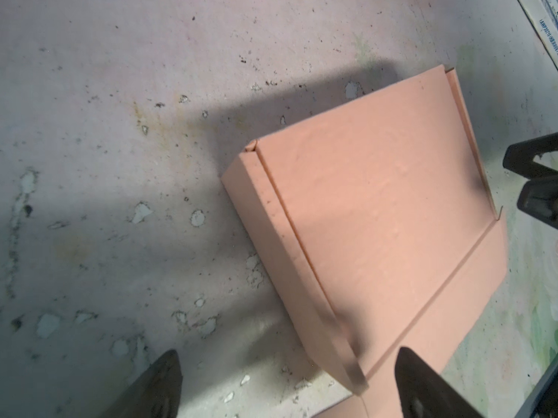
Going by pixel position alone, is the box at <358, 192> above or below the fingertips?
The box at <358, 192> appears above the fingertips in the picture.
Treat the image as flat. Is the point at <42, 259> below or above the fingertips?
In the image, the point at <42, 259> is above the fingertips.
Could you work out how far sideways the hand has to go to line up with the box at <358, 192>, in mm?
About 34 millimeters to the right, I think.
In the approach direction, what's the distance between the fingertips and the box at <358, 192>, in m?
I'd say 0.043 meters.
